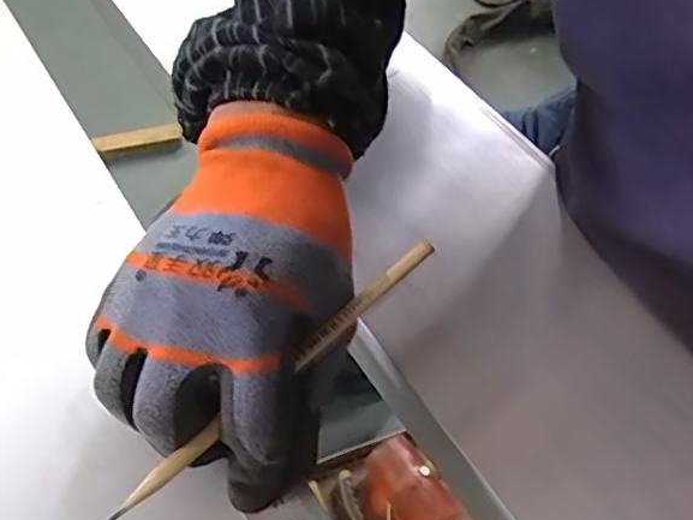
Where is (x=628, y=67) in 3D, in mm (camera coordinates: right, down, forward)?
(107, -73, 265)

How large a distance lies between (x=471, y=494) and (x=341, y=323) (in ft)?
0.341

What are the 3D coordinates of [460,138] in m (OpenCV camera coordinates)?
(0.081, -0.087, 0.497)

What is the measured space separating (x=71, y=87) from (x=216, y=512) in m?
0.967

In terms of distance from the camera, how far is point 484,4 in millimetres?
1513

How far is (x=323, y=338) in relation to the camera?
28.5cm

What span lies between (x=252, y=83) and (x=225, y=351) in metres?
0.125

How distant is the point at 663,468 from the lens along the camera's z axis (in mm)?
306

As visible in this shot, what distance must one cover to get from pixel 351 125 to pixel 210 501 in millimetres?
175

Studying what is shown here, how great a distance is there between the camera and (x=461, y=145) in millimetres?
501

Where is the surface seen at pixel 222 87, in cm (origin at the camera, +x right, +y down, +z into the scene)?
(-5.6, -7.9, 31.7)

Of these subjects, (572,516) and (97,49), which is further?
(97,49)

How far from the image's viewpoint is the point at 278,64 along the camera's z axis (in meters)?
0.304

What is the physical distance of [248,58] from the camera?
0.308 meters

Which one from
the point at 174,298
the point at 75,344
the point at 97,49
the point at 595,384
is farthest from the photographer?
the point at 97,49

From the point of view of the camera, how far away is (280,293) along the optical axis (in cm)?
25.7

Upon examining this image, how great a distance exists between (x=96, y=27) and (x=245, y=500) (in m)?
0.952

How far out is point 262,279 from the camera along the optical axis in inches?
9.97

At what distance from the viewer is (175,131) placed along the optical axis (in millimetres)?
1241

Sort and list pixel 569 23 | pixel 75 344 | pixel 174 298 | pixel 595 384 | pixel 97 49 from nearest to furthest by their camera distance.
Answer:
pixel 174 298
pixel 569 23
pixel 595 384
pixel 75 344
pixel 97 49

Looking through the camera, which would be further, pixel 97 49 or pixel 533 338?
pixel 97 49

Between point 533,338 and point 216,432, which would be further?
point 533,338

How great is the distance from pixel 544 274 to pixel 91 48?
0.934 metres
